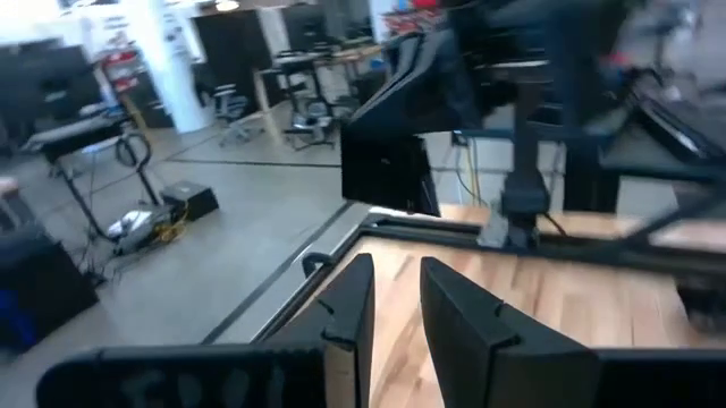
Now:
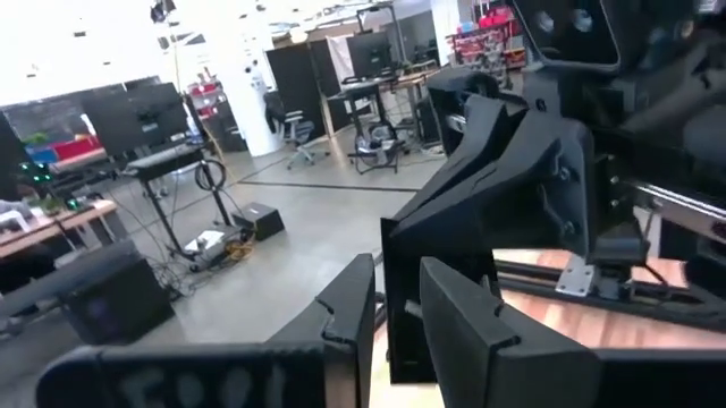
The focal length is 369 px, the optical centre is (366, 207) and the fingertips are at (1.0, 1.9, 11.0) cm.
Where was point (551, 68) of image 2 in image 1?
[465, 8]
